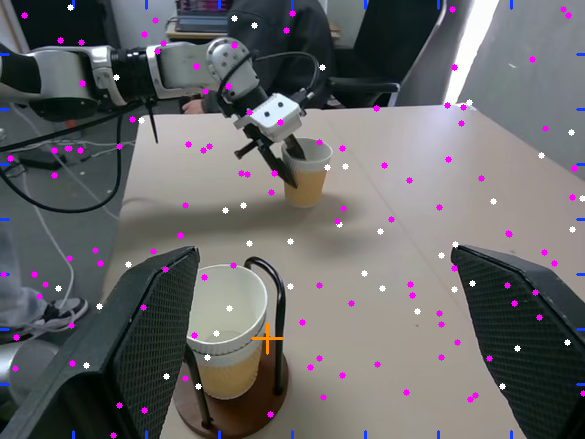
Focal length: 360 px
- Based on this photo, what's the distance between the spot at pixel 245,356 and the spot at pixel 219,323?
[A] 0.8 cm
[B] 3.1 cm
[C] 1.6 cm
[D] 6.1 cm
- [D] 6.1 cm
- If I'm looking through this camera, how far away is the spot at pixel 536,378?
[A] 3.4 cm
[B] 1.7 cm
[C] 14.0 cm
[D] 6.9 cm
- [D] 6.9 cm
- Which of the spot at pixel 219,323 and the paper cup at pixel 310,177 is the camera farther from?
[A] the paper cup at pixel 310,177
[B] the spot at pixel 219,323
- [A] the paper cup at pixel 310,177
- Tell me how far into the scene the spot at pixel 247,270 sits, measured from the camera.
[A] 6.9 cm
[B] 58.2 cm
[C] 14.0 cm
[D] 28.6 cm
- [D] 28.6 cm
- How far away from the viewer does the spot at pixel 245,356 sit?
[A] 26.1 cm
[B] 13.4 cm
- [A] 26.1 cm
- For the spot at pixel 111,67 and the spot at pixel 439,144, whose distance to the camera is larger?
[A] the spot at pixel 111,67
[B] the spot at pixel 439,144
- [B] the spot at pixel 439,144
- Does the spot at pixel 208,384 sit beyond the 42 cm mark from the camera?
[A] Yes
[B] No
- [B] No
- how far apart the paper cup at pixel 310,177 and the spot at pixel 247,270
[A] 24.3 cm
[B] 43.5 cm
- [A] 24.3 cm
